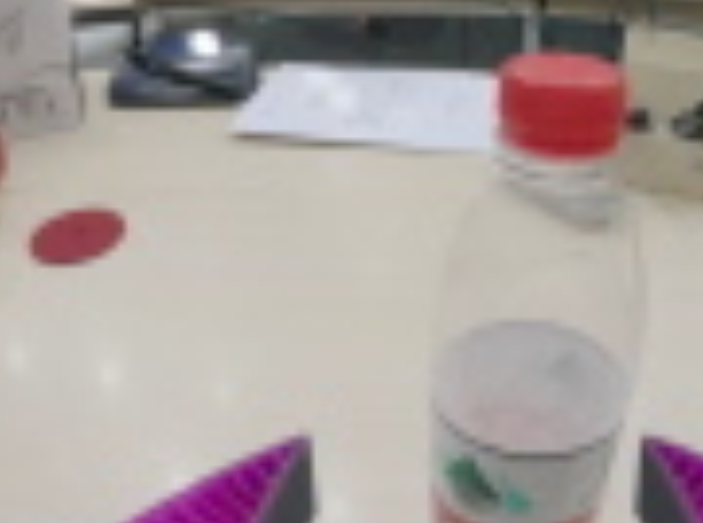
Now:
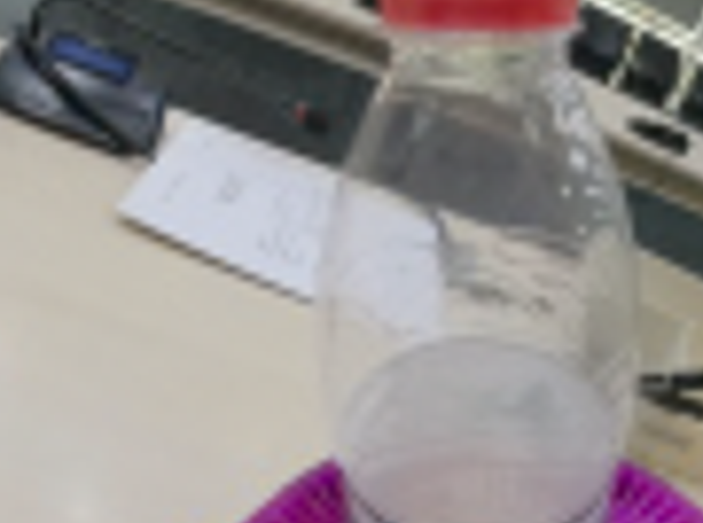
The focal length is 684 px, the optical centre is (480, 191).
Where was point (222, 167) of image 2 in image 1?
[311, 84]
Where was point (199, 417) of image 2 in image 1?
[297, 227]
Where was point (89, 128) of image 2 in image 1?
[199, 93]
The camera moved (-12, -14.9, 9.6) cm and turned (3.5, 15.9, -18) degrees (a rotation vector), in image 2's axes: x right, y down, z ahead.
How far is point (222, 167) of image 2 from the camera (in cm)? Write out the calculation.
In image 1: (311, 84)
Lens distortion: too large to triangulate
Estimated depth ≈ 64.2 cm
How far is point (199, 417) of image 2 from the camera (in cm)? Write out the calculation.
In image 1: (297, 227)
Lens distortion: too large to triangulate
Estimated depth ≈ 37.9 cm
